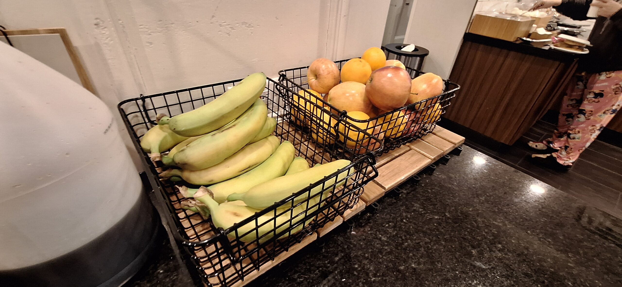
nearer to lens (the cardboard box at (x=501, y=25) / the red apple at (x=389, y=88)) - the red apple
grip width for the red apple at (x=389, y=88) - 3.2 inches
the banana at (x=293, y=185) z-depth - 14.0 inches
